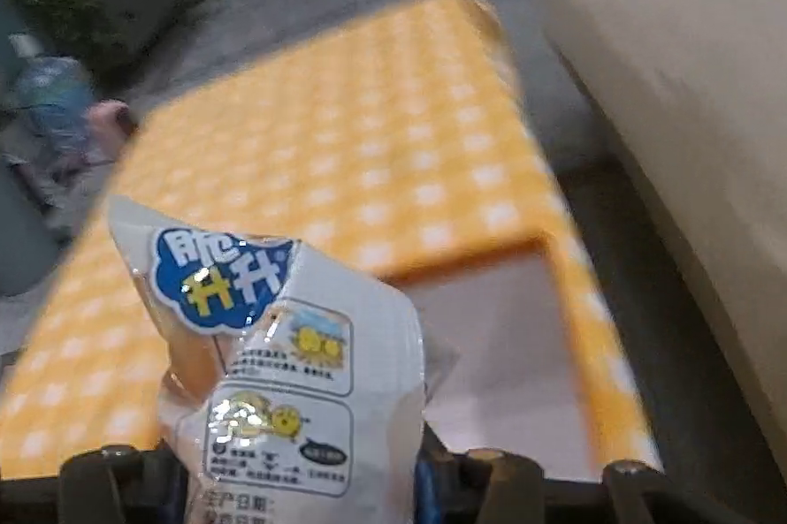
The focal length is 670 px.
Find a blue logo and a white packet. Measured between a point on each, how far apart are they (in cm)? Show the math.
Blue logo: pixel (222, 283), depth ≈ 13.2 cm
White packet: pixel (295, 383), depth ≈ 11.4 cm
Offset across the image ≈ 2.2 cm
Depth offset = 13.2 - 11.4 = 1.8 cm
Distance = √(offset across the image² + depth offset²) = √(2.2² + 1.8²) = 2.8 cm
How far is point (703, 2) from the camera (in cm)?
66.2
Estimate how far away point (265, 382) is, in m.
0.113
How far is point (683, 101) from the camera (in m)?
0.615
